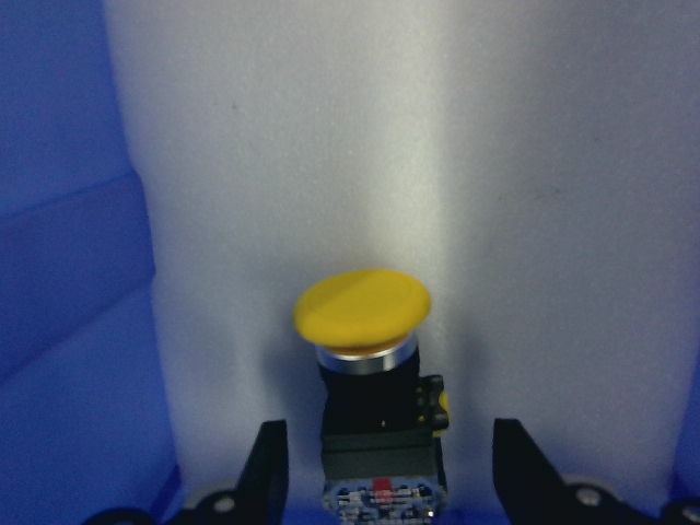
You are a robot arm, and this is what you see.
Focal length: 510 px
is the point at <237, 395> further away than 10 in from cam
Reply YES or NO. NO
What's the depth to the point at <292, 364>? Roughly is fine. Roughly 0.18 m from the viewpoint.
